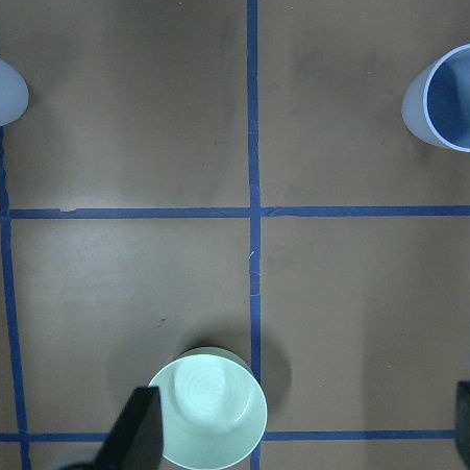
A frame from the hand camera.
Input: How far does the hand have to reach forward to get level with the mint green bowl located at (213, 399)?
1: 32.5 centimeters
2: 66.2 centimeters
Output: 1
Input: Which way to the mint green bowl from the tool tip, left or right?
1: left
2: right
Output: 1
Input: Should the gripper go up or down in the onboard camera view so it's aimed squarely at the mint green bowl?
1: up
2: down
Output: 2
